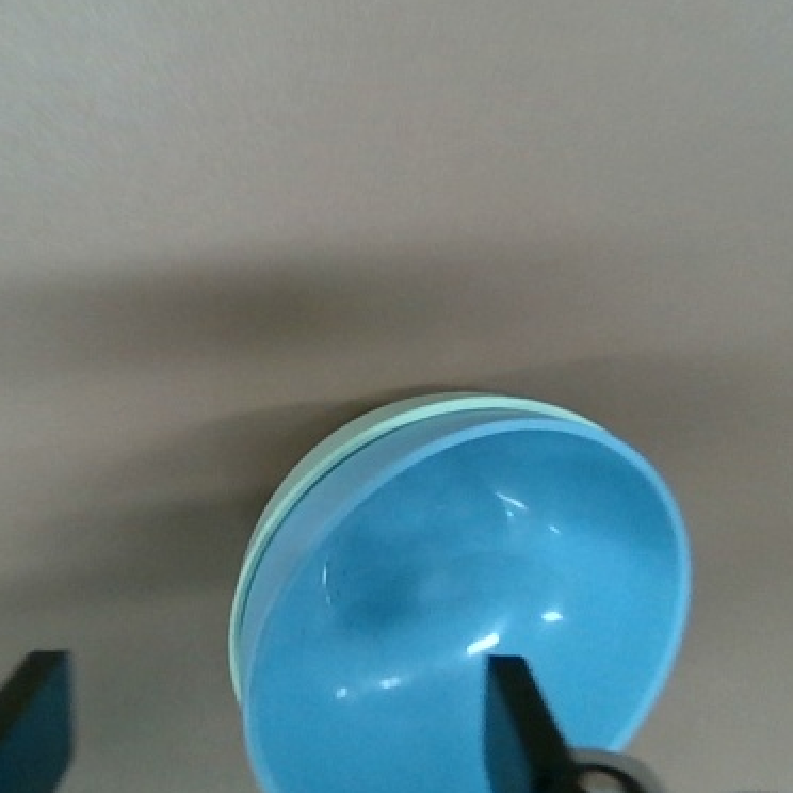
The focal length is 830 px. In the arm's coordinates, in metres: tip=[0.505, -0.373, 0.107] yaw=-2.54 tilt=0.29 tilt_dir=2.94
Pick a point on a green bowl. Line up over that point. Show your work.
Green bowl: pixel (282, 521)
Spot straight below the gripper: (227, 462)
Error right in the picture ≈ 0.012 m
Error up in the picture ≈ -0.002 m
Picture right, in the arm's axes = (cos(yaw), sin(yaw)) = (cos(-2.54), sin(-2.54)) = (-0.824, -0.566)
Picture up, in the arm's axes = (-sin(yaw), cos(yaw)) = (0.566, -0.824)
Move = error right × picture right + error up × picture up = 0.012 × (-0.824, -0.566) + (-0.002) × (0.566, -0.824) = (-0.011, -0.005) m
New position = tip + move = (0.505, -0.373) + (-0.011, -0.005) = (0.494, -0.378) m
Distance to move = √((-0.011)² + (-0.005)²) = 0.012 m
Lined up to begin with (within 0.02 m)? 0.012 < 0.02, so yes
